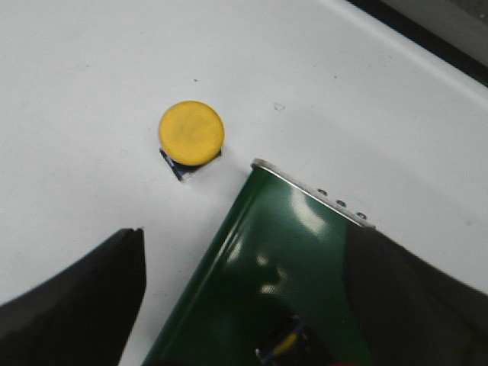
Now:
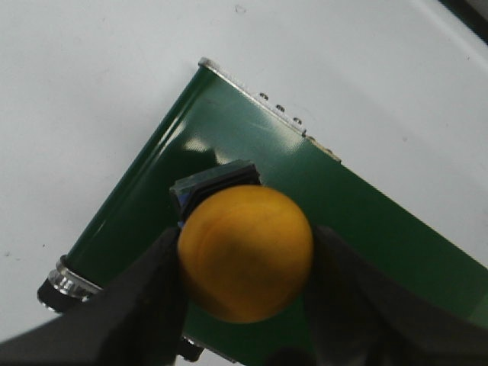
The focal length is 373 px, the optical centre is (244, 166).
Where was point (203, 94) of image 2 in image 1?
[260, 198]
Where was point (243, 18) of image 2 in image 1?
[283, 114]
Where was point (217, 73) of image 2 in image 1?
[273, 173]
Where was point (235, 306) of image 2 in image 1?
moved
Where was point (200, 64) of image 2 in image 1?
[254, 165]
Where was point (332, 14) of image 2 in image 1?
[371, 102]
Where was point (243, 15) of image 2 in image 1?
[283, 112]
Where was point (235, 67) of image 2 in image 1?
[280, 162]
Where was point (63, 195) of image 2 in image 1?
hidden
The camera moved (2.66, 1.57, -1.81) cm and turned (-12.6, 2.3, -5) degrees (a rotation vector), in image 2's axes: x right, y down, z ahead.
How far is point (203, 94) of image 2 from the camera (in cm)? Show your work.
In image 1: (260, 198)
Lens distortion: small
With the camera's turn undone = (260, 198) rotated by (12.6, -2.3, 5) degrees = (246, 116)
Shift in x = 246 - 203 = 43 px
Pixels from centre = 246 - 244 = 2 px
Depth = (focal length * move right - pixels from centre * move ahead) / shift = (373 * 2.66 - 2 * (-1.81)) / 43 = (992.18 - (-3.62)) / 43 = 995.8 / 43 = 23.2 cm
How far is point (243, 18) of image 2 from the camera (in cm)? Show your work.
In image 1: (283, 114)
Lens distortion: small
With the camera's turn undone = (283, 114) rotated by (12.6, -2.3, 5) degrees = (278, 30)
Shift in x = 278 - 243 = 35 px
Pixels from centre = 278 - 244 = 34 px
Depth = (focal length * move right - pixels from centre * move ahead) / shift = (373 * 2.66 - 34 * (-1.81)) / 35 = (992.18 - (-61.54)) / 35 = 1053.72 / 35 = 30.1 cm
